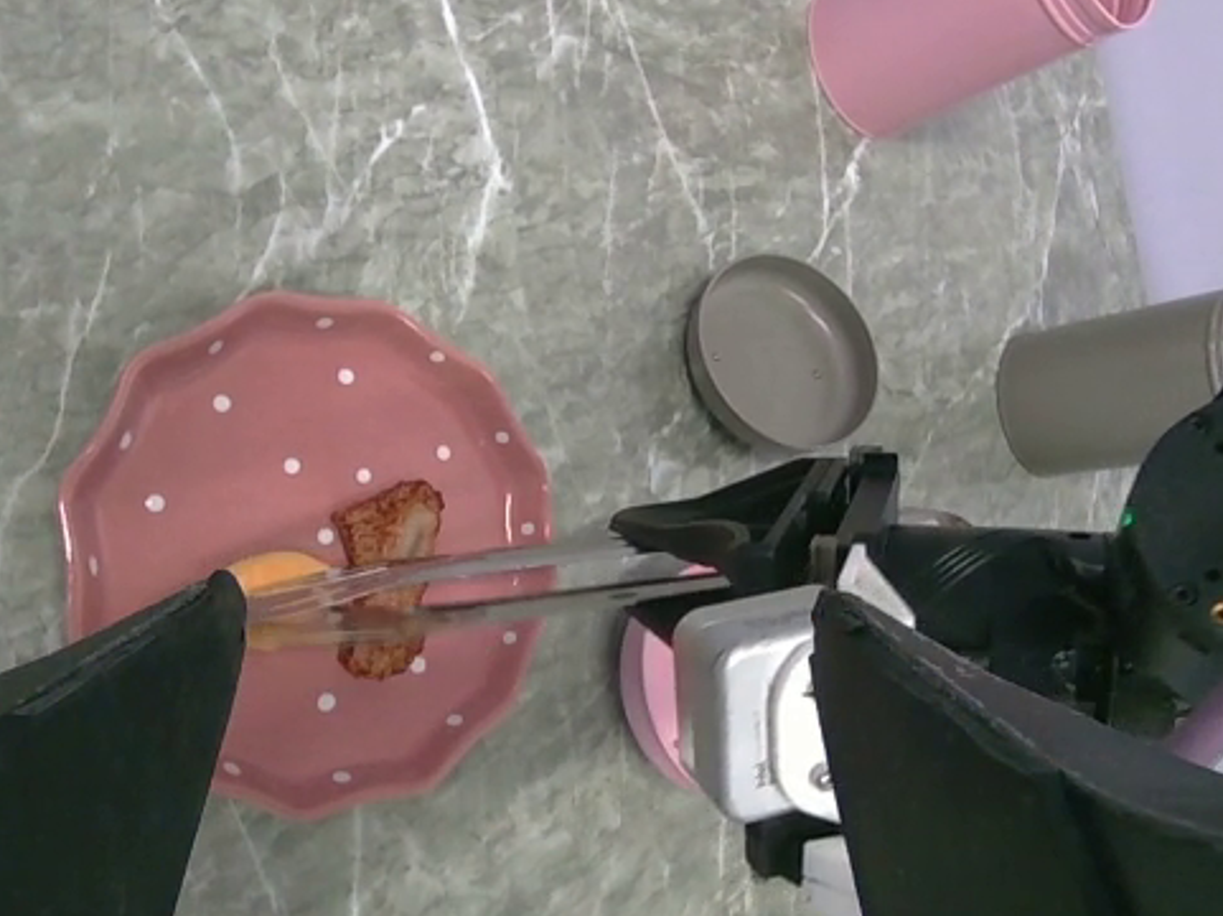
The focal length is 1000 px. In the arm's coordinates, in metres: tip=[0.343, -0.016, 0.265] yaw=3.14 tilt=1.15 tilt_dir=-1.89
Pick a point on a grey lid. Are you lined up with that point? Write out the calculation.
Grey lid: pixel (779, 344)
Going straight down, the gripper lands at: (149, 630)
Offset right in the image ≈ 0.315 m
Offset up in the image ≈ 0.164 m
Image right, in the arm's axes = (cos(yaw), sin(yaw)) = (cos(3.14), sin(3.14)) = (-1.000, 0.002)
Image up, in the arm's axes = (-sin(yaw), cos(yaw)) = (-0.002, -1.000)
Move = offset right × image right + offset up × image up = 0.315 × (-1.000, 0.002) + 0.164 × (-0.002, -1.000) = (-0.315, -0.163) m
Target = tip + move = (0.343, -0.016) + (-0.315, -0.163) = (0.028, -0.179) m
Length of the move = √((-0.315)² + (-0.163)²) = 0.355 m
Lined up (within 0.02 m)? 0.355 ≥ 0.02, so no
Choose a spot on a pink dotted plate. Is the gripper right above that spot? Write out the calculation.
Pink dotted plate: pixel (270, 418)
Going straight down, the gripper lands at: (149, 630)
Offset right in the image ≈ 0.036 m
Offset up in the image ≈ 0.081 m
Image right, in the arm's axes = (cos(yaw), sin(yaw)) = (cos(3.14), sin(3.14)) = (-1.000, 0.002)
Image up, in the arm's axes = (-sin(yaw), cos(yaw)) = (-0.002, -1.000)
Move = offset right × image right + offset up × image up = 0.036 × (-1.000, 0.002) + 0.081 × (-0.002, -1.000) = (-0.036, -0.081) m
Target = tip + move = (0.343, -0.016) + (-0.036, -0.081) = (0.307, -0.097) m
Length of the move = √((-0.036)² + (-0.081)²) = 0.089 m
Lined up (within 0.02 m)? 0.089 ≥ 0.02, so no
